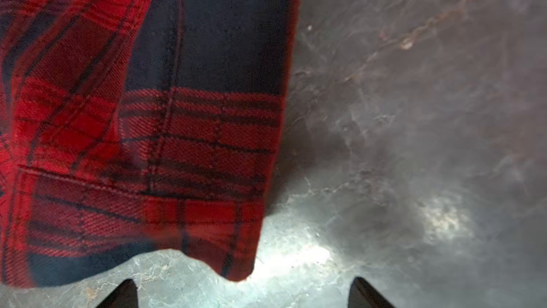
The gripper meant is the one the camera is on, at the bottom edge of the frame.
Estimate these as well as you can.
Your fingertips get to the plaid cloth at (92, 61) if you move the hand 6.7 cm to the left, 7.1 cm up and 5.9 cm forward.
